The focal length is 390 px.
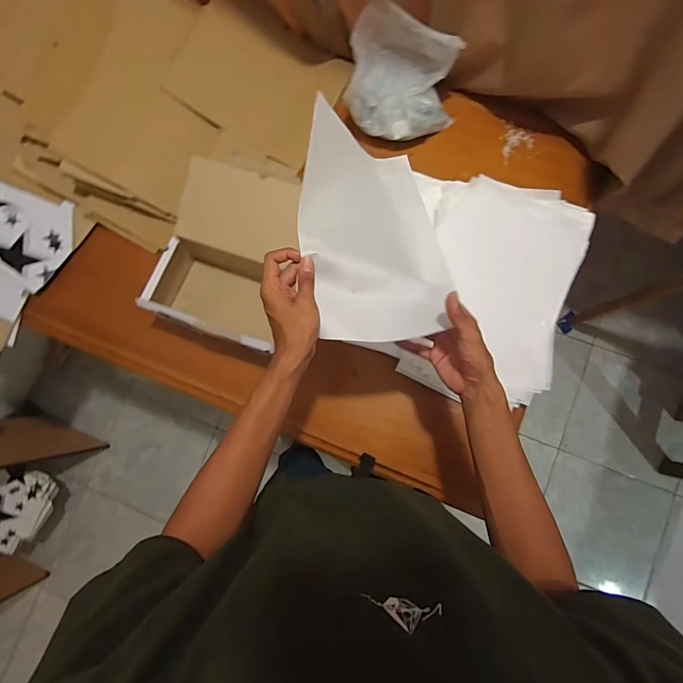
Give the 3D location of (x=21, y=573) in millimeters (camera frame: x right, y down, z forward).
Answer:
(-1200, 869, 1479)

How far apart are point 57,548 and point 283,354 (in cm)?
174.5

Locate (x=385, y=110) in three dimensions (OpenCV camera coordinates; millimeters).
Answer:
(86, -451, 773)

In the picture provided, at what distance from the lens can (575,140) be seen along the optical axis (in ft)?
2.513

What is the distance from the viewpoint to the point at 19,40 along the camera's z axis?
78.5cm

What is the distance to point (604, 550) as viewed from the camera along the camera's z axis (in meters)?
1.410

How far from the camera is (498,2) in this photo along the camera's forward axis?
609 millimetres

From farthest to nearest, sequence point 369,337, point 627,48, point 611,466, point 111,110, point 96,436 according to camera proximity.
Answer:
point 96,436 > point 611,466 > point 111,110 > point 627,48 > point 369,337

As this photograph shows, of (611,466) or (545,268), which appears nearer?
(545,268)

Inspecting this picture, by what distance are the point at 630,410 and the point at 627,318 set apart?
0.339 meters

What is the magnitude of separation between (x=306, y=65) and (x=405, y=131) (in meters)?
0.287

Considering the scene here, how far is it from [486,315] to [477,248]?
0.410ft

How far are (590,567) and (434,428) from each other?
114.4 cm

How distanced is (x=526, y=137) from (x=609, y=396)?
105.7cm

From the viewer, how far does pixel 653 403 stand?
1.429 metres

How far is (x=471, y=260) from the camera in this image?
2.426ft

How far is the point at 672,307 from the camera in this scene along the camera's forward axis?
1384 mm

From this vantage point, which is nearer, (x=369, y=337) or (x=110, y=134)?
(x=369, y=337)

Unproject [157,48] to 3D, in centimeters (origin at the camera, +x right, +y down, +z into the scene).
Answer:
(-36.3, -57.7, 77.8)

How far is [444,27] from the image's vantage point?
2.243ft

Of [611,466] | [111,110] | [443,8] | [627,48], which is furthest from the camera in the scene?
[611,466]

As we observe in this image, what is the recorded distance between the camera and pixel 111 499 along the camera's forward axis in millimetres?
1577
